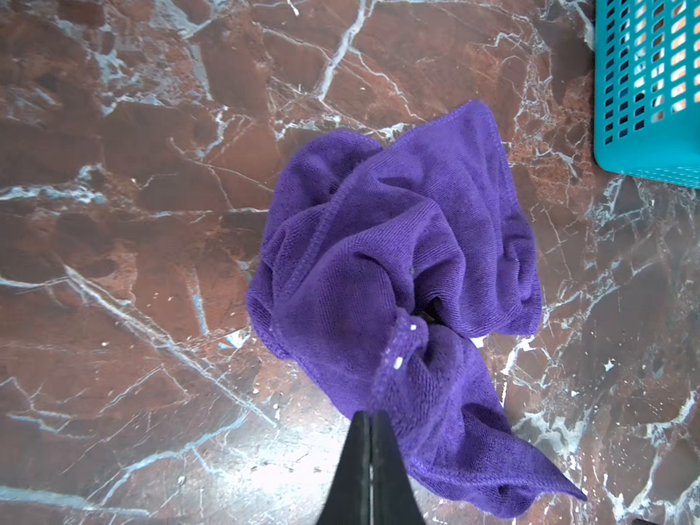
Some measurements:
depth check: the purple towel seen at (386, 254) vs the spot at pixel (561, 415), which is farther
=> the spot at pixel (561, 415)
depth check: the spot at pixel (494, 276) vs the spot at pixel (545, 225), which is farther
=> the spot at pixel (545, 225)
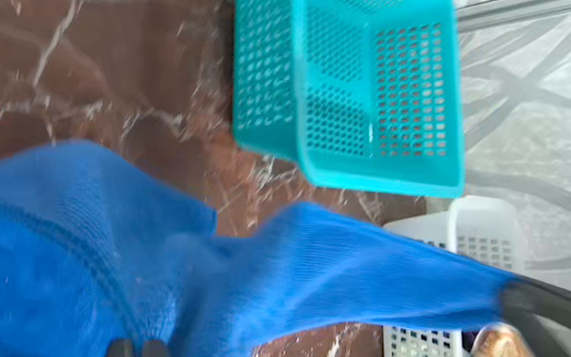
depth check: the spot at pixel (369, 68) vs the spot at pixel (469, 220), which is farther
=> the spot at pixel (469, 220)
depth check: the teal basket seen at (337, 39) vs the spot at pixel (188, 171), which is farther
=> the teal basket seen at (337, 39)
